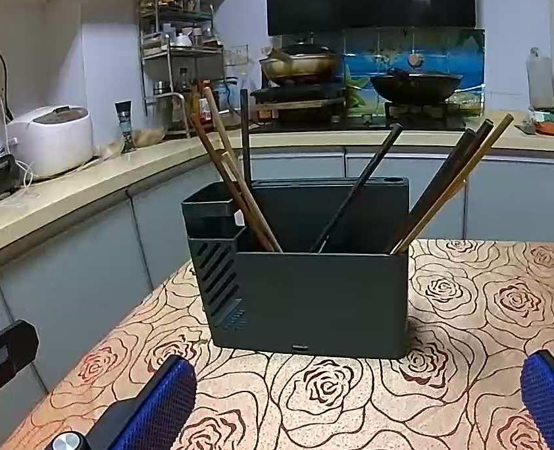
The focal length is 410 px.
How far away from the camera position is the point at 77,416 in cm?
33.5

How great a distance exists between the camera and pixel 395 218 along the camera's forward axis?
0.362m

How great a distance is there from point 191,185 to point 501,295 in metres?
1.000

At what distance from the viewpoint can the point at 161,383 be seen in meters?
0.098

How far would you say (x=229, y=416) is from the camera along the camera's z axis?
32.8 cm

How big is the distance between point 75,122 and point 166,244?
481mm

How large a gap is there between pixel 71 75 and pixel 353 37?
44.83 inches

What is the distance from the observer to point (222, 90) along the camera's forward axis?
5.629ft

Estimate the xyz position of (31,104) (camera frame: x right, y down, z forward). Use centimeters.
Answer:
(-94.8, -45.3, 128.0)

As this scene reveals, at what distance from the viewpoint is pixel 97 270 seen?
2.931ft

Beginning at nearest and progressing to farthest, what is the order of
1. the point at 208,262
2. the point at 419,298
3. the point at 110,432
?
the point at 110,432 → the point at 208,262 → the point at 419,298

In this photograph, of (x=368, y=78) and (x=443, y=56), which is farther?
(x=368, y=78)

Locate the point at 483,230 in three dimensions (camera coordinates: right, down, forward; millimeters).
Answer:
(620, 12, 1110)

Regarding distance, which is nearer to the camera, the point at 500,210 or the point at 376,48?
the point at 500,210

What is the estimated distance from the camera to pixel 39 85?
1.297 meters

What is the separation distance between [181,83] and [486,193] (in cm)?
121.1

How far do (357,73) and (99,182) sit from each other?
1187mm

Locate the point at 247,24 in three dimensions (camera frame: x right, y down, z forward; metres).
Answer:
(-0.172, -0.932, 1.731)

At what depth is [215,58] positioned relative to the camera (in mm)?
1763

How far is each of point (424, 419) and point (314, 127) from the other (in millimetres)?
1149

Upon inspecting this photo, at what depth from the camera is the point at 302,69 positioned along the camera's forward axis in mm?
1355

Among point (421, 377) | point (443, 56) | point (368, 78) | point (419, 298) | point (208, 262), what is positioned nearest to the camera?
point (421, 377)

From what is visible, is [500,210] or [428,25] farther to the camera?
[428,25]
